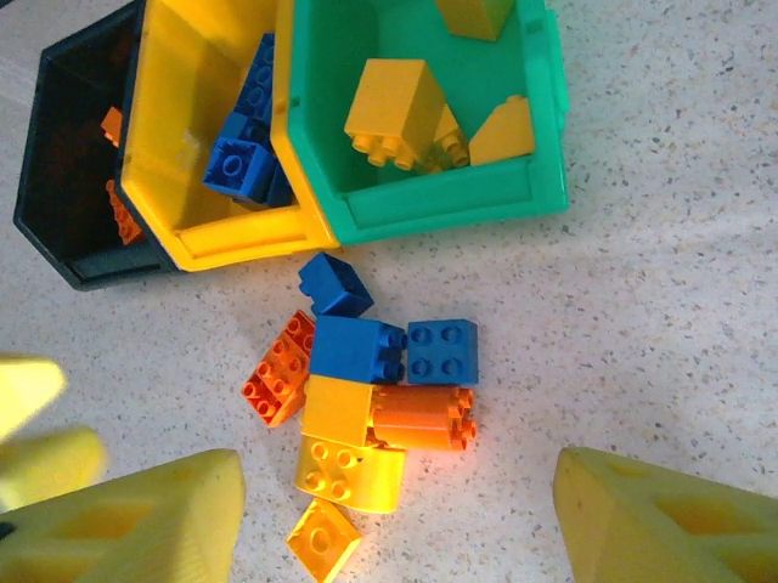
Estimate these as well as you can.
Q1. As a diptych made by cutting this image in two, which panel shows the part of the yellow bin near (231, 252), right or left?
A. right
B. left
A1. B

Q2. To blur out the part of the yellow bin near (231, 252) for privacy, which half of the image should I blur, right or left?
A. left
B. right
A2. A

